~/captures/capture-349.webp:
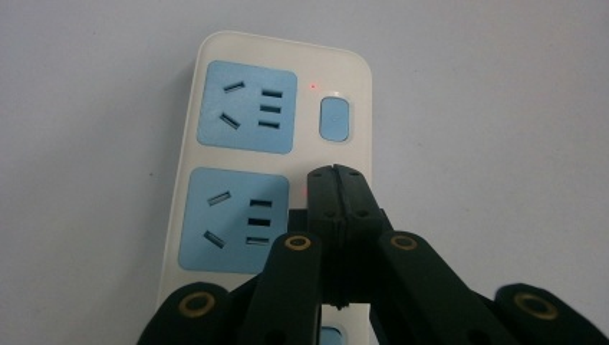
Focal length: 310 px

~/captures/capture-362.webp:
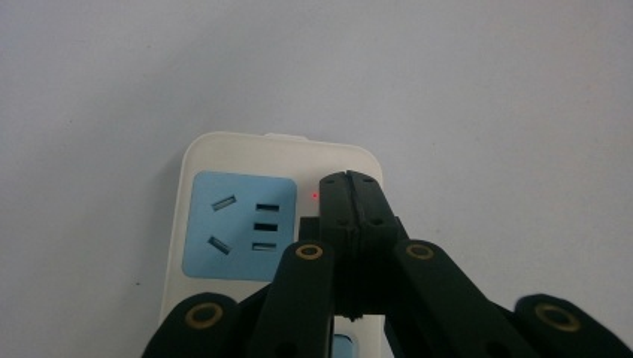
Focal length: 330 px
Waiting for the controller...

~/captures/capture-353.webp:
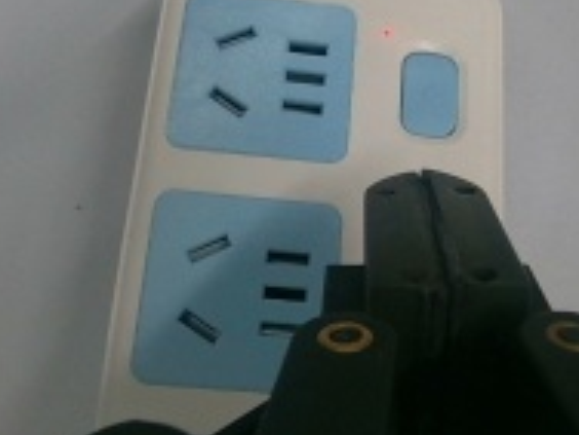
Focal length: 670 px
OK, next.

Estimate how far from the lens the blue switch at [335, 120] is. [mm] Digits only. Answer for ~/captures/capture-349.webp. 125
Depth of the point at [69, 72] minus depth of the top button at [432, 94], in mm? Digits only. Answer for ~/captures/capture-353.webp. 27
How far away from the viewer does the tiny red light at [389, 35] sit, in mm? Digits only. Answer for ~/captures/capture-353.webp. 137
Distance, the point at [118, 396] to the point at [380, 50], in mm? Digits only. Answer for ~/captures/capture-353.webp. 82
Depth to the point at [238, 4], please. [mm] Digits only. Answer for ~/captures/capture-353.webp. 135
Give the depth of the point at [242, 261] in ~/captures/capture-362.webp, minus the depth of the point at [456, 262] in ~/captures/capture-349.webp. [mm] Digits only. -44
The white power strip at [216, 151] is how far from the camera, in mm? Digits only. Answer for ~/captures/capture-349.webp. 111
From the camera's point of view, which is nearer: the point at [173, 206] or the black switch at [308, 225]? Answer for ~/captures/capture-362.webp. black switch at [308, 225]
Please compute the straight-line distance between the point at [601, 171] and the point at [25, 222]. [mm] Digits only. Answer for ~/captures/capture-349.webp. 282
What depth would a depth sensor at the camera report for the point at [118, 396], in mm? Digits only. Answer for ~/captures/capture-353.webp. 119
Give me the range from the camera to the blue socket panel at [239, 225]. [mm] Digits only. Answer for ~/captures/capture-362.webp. 107
